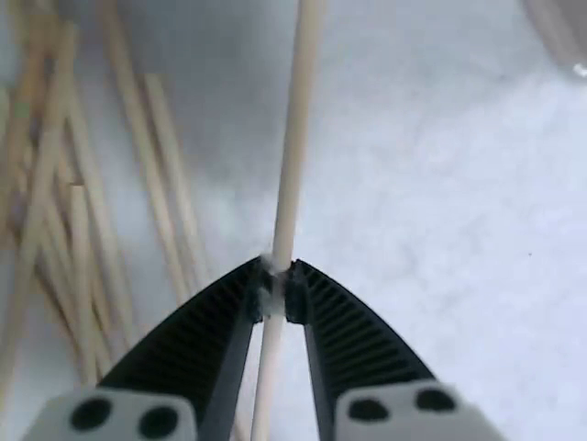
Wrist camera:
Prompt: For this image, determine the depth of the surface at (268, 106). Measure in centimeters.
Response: 13.6 cm

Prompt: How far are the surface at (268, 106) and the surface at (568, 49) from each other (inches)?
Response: 3.8 in

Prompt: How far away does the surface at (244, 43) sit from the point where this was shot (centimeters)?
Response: 12.9 cm

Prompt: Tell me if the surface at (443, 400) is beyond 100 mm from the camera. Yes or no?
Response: No

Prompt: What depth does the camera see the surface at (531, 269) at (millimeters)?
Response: 155 mm

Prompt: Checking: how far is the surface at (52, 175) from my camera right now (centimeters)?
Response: 14.4 cm

